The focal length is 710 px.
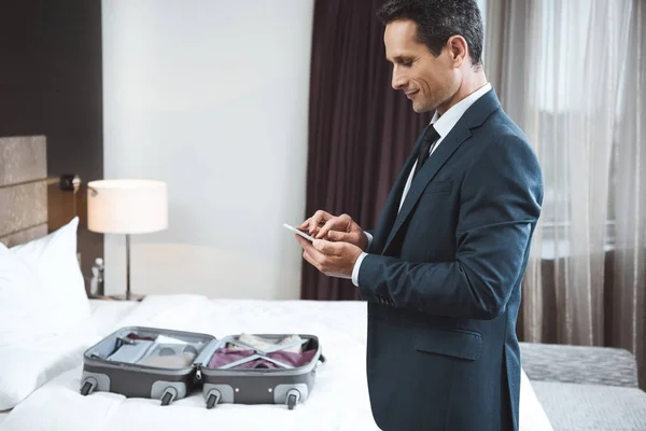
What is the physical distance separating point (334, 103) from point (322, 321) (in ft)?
5.26

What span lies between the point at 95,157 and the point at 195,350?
80.0 inches

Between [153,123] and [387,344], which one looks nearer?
[387,344]

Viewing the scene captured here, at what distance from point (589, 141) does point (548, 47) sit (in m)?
0.55

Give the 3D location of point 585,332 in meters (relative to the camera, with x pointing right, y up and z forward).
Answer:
(1.42, -0.63, 3.86)

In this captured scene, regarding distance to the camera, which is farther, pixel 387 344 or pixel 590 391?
pixel 590 391

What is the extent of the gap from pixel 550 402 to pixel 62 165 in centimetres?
256

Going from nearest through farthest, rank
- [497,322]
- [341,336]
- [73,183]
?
[497,322] < [341,336] < [73,183]

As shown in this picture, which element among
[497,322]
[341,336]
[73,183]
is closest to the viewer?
[497,322]

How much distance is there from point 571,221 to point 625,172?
1.23 ft

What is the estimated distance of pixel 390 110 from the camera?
405 centimetres

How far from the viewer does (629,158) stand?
378 cm

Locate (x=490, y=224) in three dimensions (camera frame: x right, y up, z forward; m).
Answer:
(0.29, -0.02, 1.22)

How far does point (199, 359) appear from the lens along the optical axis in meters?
2.30

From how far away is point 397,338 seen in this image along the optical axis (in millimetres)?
1392

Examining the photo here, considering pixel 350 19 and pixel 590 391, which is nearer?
pixel 590 391

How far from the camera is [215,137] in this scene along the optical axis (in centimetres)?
433

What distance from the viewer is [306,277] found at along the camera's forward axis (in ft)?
14.2

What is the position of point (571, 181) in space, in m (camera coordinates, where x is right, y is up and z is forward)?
(1.34, 0.18, 3.85)

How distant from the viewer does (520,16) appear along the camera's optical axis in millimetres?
3850

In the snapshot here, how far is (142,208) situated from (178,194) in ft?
2.26

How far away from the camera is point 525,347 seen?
3293mm

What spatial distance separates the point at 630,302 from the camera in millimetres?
3789
